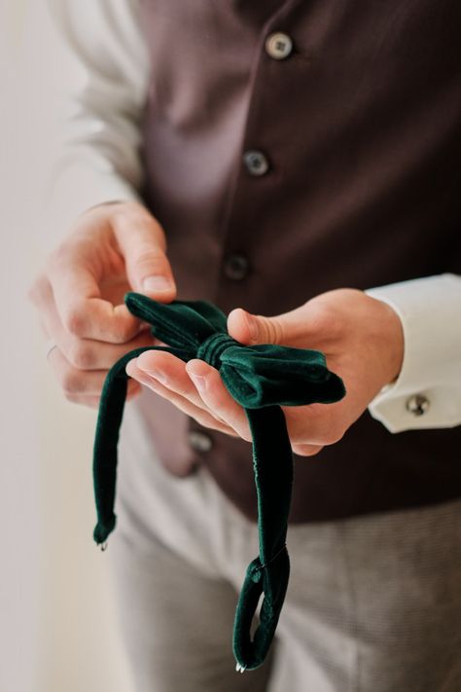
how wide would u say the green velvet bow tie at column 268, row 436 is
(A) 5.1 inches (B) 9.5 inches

A

